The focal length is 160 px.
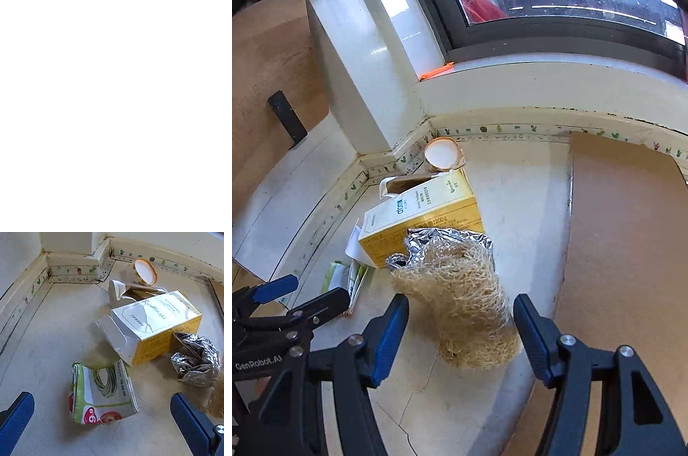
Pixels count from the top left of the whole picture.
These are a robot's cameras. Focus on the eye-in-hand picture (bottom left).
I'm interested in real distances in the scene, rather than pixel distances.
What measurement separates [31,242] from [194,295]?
0.960 feet

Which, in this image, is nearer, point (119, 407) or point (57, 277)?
point (119, 407)

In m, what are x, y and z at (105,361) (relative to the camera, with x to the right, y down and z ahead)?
(-0.007, 0.019, 0.177)

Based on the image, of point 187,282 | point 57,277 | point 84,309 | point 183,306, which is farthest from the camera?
point 187,282

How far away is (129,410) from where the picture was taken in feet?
0.440

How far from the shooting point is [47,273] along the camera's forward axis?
243mm

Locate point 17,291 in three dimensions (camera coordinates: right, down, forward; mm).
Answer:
(-122, -69, 178)

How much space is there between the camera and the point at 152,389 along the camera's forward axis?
0.165 metres

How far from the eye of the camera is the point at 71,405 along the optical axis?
12.9cm

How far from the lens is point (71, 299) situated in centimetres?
22.3

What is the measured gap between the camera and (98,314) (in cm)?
21.3

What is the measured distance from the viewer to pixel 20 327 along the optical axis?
18.6 cm

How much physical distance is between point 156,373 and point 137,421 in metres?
0.058

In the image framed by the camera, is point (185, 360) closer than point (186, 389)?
Yes

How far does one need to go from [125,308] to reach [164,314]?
44 millimetres

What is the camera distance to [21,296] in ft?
0.619

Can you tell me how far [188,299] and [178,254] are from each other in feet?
0.377
